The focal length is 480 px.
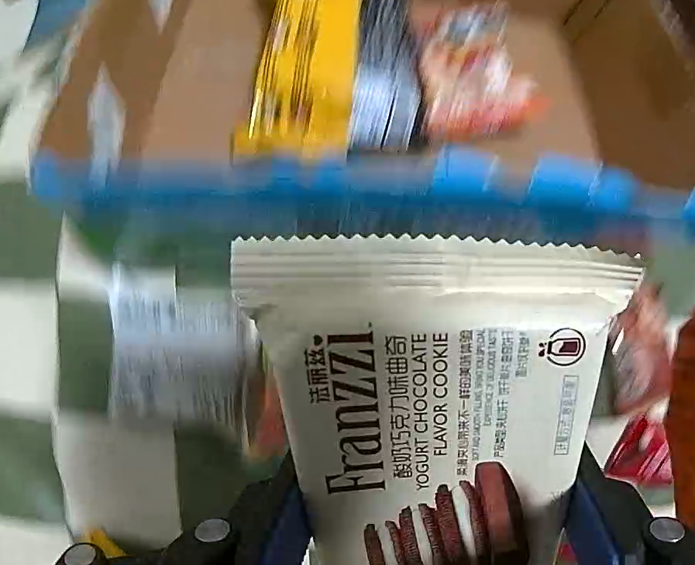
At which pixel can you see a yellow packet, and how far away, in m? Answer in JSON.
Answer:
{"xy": [305, 57], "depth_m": 0.262}

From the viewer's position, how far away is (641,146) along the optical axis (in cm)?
27.0

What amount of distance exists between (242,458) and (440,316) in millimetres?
204

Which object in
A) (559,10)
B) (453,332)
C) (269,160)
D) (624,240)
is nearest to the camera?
(453,332)

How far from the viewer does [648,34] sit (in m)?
0.253

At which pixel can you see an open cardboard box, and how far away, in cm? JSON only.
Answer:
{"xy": [627, 96], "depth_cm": 28.1}

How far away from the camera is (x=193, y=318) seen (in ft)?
0.831

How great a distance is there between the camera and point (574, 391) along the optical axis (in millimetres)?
81

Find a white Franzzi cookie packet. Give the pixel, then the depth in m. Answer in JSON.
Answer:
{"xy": [433, 406], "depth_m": 0.083}

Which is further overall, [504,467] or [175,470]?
[175,470]

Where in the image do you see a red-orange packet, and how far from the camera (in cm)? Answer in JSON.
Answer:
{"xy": [472, 80], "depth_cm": 28.2}

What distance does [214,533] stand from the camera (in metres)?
0.076

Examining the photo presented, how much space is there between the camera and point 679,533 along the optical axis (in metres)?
0.061

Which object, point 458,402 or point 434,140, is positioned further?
point 434,140

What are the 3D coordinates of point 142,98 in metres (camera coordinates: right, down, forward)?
(-0.123, -0.107, 0.246)

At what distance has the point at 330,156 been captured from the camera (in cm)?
26.1

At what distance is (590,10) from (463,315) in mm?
373

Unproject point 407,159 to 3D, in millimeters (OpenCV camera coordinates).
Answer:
(34, -74, 276)

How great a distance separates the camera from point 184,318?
9.94 inches

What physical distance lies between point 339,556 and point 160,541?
0.197m
